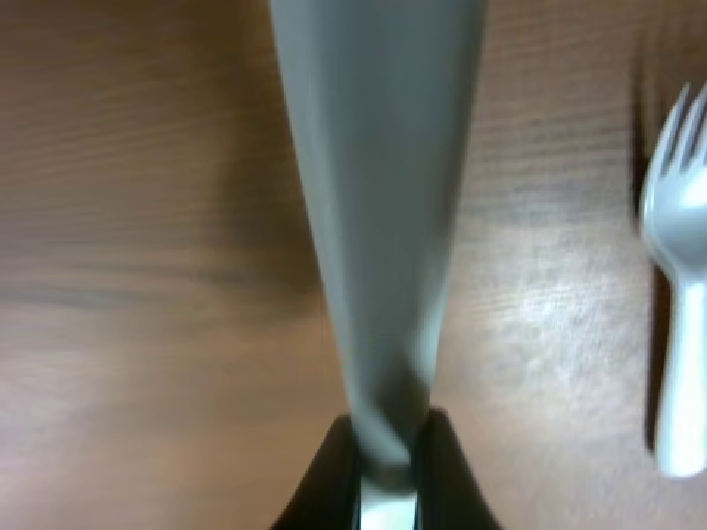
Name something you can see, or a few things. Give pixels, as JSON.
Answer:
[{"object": "thin grey strip", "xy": [374, 177]}]

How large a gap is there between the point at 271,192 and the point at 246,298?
40mm

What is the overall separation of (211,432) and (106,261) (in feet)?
0.271

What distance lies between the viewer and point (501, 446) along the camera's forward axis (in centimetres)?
19.4

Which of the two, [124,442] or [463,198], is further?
[124,442]

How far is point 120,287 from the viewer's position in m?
0.164

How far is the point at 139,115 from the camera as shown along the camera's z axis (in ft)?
0.441

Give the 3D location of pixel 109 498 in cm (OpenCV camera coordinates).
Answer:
(-11.1, 10.7, 22.2)

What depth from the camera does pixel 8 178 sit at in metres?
0.146

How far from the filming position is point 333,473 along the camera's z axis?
0.069m

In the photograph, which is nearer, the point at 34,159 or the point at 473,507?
the point at 473,507

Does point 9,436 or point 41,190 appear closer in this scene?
point 41,190

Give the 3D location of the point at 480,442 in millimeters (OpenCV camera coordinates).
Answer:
(52, 73, 193)

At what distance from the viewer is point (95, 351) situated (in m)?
0.178

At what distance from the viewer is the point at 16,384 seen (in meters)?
0.188

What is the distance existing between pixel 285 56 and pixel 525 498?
0.204 m

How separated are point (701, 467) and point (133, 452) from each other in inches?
9.27

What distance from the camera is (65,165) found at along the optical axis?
0.469 ft
